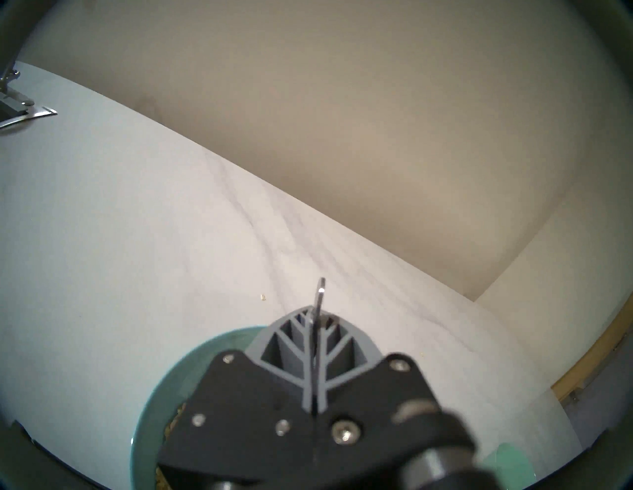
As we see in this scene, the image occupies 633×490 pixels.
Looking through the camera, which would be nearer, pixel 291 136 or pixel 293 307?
pixel 293 307

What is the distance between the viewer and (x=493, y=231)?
3.416ft

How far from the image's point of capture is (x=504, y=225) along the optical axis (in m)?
1.029

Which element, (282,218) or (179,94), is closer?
(282,218)

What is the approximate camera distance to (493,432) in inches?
12.44

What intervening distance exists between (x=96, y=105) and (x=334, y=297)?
0.788 metres

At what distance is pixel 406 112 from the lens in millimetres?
785

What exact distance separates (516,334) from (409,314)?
2.991ft

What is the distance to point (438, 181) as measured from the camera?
0.913 metres

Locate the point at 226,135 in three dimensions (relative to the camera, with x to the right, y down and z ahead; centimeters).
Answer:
(-30.7, -38.0, 79.0)

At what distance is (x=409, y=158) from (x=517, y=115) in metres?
0.493

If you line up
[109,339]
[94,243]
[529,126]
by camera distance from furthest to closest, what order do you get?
[529,126], [94,243], [109,339]

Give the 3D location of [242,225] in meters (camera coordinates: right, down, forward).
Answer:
(-0.133, -0.037, 0.433)

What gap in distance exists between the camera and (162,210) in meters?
0.338

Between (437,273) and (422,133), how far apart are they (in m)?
0.657

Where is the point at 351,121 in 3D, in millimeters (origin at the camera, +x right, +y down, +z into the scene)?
(125, -427, 793)

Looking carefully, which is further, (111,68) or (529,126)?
(529,126)

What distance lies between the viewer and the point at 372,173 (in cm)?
88.4

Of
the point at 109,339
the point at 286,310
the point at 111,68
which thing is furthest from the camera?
the point at 111,68

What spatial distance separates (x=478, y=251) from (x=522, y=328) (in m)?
0.420

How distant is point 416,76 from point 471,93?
22.3 centimetres

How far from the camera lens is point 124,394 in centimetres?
13.9

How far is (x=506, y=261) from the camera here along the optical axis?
1136 mm
